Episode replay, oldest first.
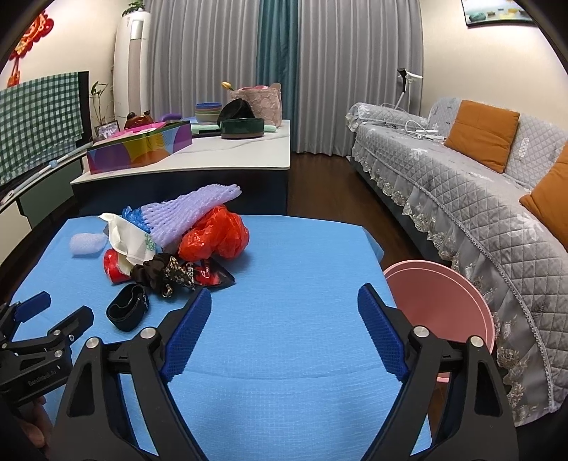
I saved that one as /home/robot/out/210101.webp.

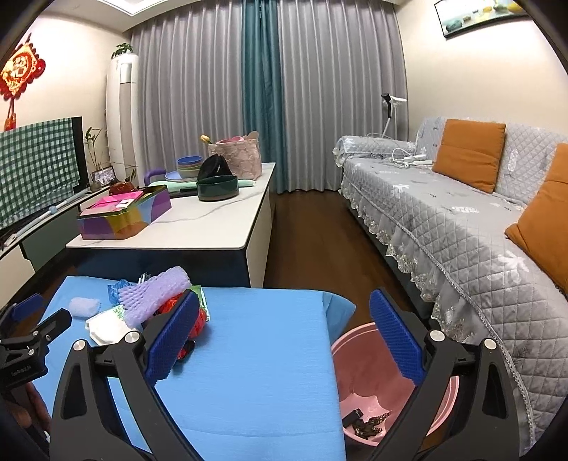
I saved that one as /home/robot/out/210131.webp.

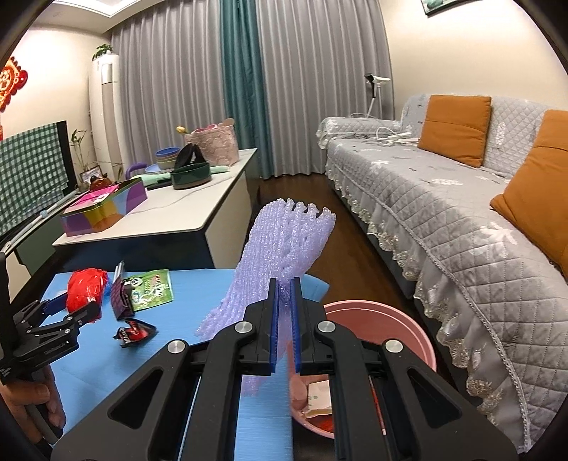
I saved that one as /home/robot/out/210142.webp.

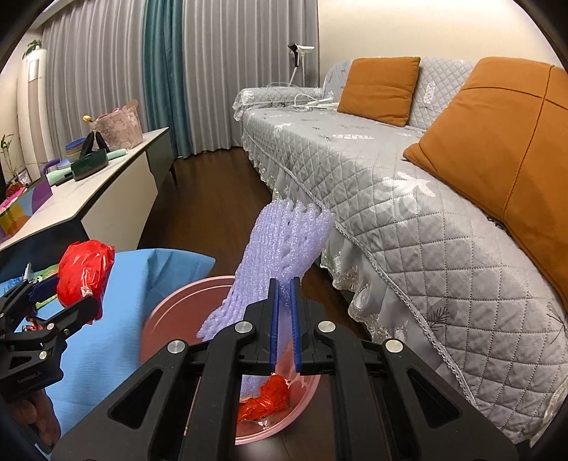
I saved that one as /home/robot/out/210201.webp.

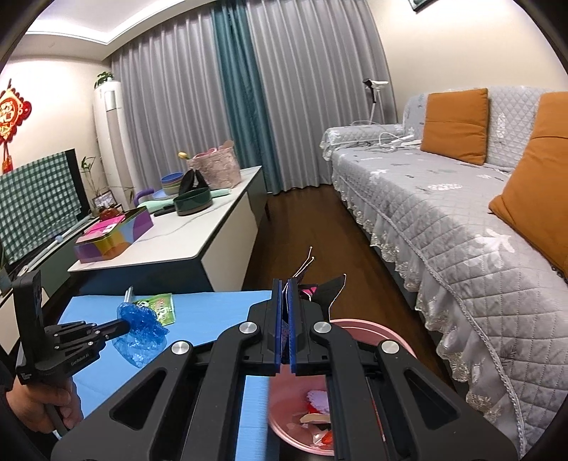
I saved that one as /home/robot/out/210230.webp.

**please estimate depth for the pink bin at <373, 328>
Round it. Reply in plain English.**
It's about 13 inches away.

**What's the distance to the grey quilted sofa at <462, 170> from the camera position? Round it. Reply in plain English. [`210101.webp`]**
The depth is 20 inches.

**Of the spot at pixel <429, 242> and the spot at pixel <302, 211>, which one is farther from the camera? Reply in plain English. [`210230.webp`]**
The spot at pixel <302, 211> sits farther back.

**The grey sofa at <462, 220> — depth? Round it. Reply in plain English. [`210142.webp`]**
Roughly 14 inches.

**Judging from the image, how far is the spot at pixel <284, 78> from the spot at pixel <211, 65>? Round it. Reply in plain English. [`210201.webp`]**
My estimate is 29 inches.

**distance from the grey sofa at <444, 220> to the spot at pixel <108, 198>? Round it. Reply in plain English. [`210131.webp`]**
Roughly 39 inches.

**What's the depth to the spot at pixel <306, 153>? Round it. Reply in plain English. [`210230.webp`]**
Maybe 82 inches.

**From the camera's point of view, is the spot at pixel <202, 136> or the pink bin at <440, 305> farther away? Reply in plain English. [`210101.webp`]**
The spot at pixel <202, 136> is deeper.

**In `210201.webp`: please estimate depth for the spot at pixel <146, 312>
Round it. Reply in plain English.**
I'd say 10 inches.

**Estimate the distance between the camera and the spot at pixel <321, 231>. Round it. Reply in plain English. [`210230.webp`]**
Roughly 52 inches.

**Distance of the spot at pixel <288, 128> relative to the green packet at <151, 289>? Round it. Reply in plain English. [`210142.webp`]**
approx 79 inches

